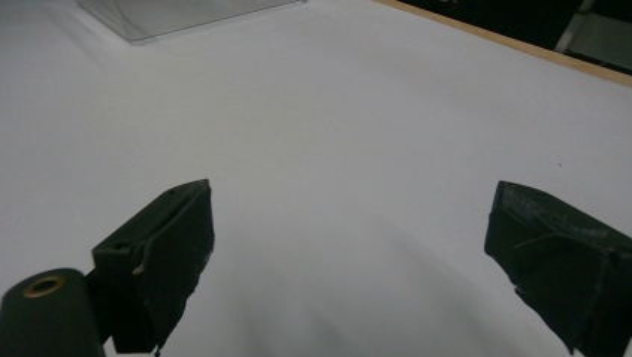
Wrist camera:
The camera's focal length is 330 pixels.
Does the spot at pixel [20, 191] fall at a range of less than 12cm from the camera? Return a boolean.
false

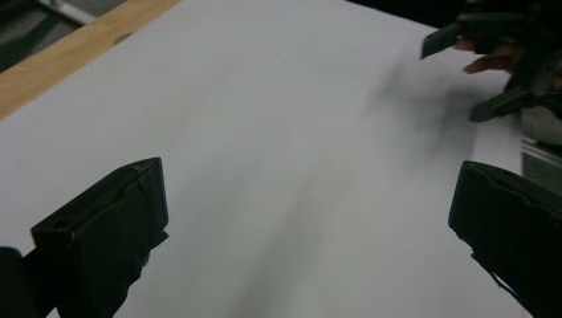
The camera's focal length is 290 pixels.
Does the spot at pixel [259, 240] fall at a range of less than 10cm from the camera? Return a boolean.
false

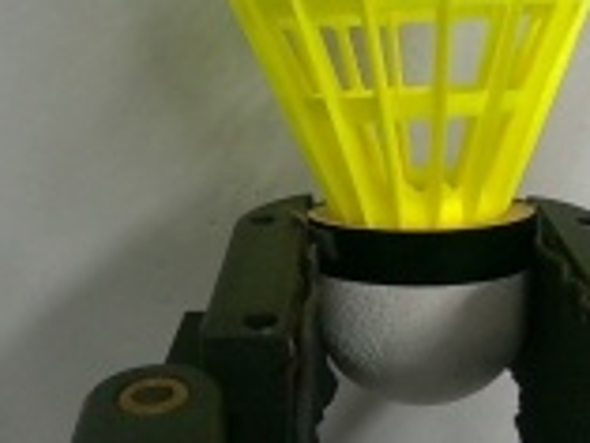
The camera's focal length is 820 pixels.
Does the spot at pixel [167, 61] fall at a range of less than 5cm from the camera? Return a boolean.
false

